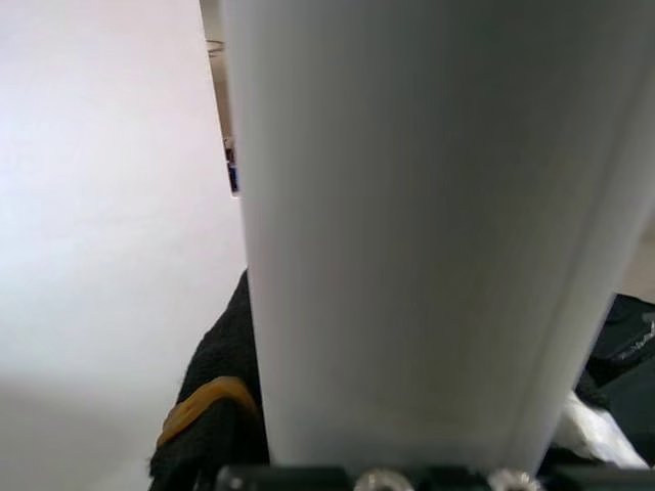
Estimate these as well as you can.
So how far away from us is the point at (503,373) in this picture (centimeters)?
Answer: 6.0 cm
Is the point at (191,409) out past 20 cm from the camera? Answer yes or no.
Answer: no
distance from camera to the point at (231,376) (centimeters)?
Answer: 7.5 cm
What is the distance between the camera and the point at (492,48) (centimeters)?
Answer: 4.2 cm
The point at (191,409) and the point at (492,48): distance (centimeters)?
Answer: 6.9 cm
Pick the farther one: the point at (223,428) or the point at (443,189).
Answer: the point at (223,428)
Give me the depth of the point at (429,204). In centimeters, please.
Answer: 4.9 cm
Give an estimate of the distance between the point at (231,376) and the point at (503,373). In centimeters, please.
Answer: 4.6 cm
